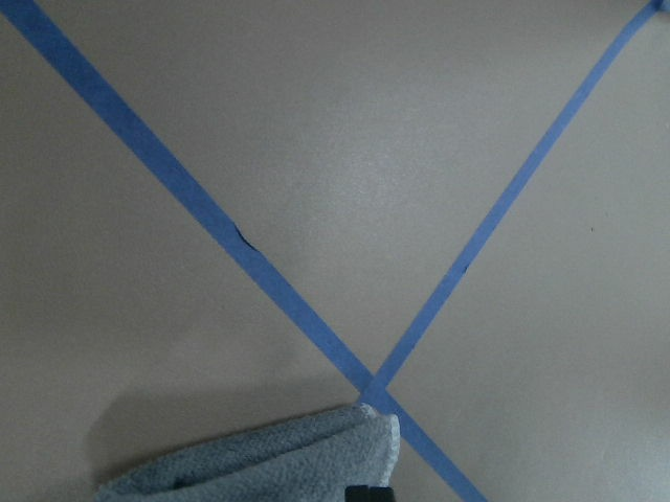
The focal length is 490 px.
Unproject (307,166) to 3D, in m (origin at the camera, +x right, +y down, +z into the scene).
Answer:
(-0.012, -0.037, 0.208)

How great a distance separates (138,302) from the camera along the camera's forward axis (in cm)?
17.4

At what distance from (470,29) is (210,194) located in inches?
6.61

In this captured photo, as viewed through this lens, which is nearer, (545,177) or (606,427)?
(545,177)

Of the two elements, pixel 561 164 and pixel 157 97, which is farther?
pixel 561 164

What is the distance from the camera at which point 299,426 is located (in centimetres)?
20.4

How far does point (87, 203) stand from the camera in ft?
0.538

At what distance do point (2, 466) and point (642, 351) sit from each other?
0.397m

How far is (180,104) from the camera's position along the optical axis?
179 mm

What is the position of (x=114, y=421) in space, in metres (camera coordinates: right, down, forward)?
(-0.078, 0.060, 0.171)

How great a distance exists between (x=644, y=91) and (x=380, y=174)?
9.89 inches

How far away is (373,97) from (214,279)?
11.1 centimetres

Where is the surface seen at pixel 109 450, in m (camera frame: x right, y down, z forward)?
(-0.079, 0.069, 0.170)

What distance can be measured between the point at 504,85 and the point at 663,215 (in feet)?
0.655

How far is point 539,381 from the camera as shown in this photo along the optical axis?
0.300 m

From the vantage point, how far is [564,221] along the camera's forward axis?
0.307 m

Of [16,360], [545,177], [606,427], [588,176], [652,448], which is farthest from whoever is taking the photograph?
[652,448]

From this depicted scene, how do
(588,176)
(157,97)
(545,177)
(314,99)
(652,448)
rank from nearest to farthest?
(157,97) → (314,99) → (545,177) → (588,176) → (652,448)

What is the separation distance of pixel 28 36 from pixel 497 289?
243mm

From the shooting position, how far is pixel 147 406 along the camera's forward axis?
6.96 inches

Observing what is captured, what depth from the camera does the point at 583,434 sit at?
1.073 ft

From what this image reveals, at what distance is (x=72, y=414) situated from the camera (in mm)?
164

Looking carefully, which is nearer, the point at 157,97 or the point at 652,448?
the point at 157,97
